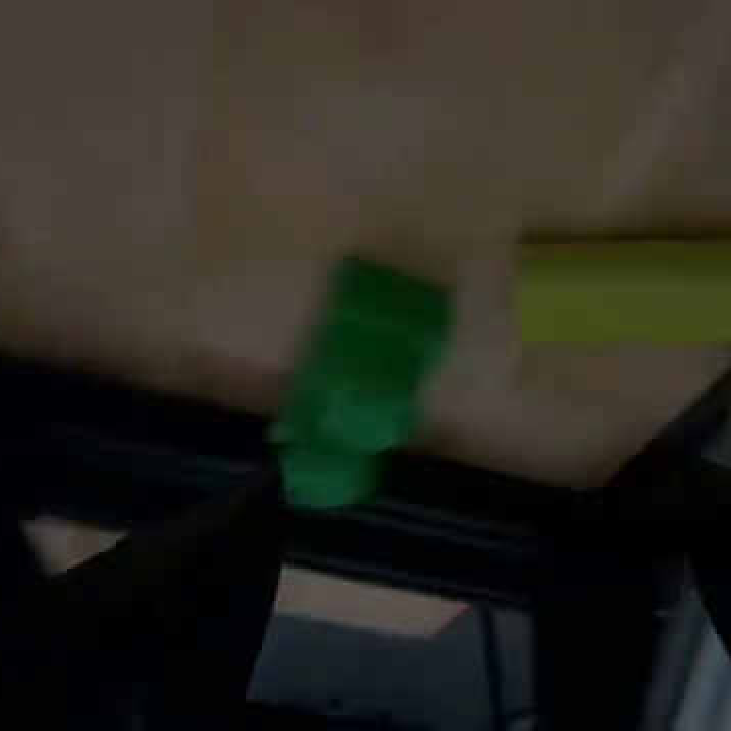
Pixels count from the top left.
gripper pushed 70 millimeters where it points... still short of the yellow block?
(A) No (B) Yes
(A) No
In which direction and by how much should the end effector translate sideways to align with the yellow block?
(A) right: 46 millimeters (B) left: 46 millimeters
(A) right: 46 millimeters
